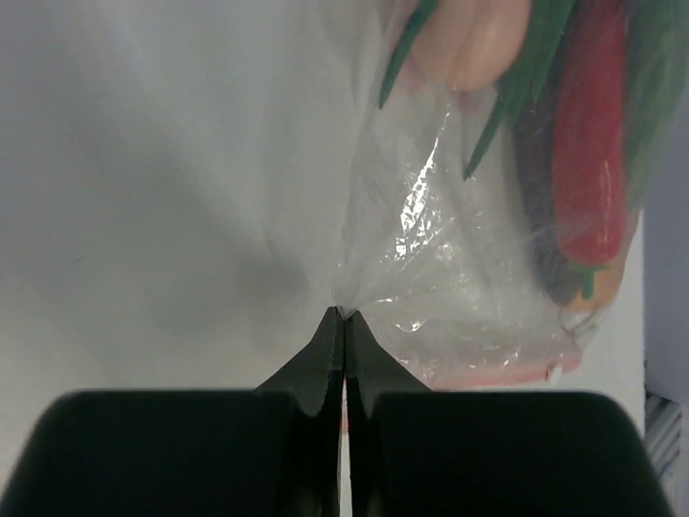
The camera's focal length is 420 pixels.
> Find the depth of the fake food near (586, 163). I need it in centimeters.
26.6 cm
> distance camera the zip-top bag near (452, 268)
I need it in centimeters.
22.0 cm
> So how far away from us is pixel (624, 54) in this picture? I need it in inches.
10.6 in
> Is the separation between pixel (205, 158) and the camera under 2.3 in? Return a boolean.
false
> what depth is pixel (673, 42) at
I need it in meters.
0.295 m
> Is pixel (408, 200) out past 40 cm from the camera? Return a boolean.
false
